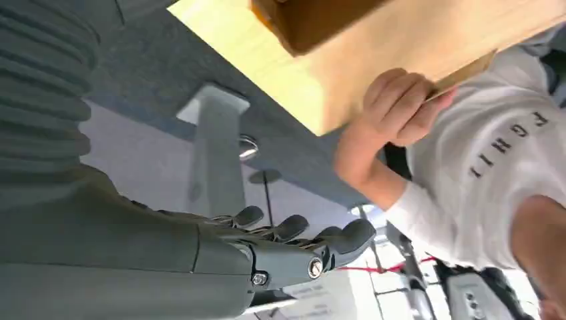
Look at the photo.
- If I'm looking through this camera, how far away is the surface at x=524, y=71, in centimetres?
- About 65.6 centimetres
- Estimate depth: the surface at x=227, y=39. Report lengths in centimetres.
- About 35.7 centimetres
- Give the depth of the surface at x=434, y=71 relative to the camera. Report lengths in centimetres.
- About 48.8 centimetres
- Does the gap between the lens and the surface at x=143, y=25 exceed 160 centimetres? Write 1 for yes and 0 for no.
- 0
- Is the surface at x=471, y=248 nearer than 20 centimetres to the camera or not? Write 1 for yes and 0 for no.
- 0
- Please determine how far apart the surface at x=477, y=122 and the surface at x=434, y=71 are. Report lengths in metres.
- About 0.243 metres
